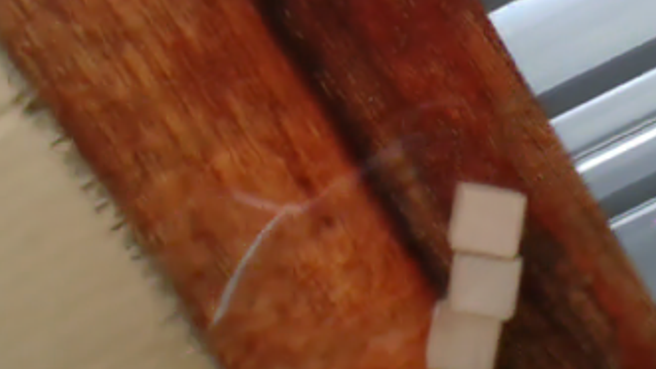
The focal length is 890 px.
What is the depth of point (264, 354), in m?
0.29
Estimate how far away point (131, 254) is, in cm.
27.8
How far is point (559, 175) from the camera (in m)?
0.29
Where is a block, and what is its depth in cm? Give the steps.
Location: (488, 209)
Opposite edges: (453, 215), (521, 226)
Size in pixels = √((521 - 453)² + (226 - 215)²) = 69 px
Real size ≈ 2.1 cm
Distance from the camera = focal length × real size / size in pixels = 890 × 2.1 / 69 = 27.1 cm
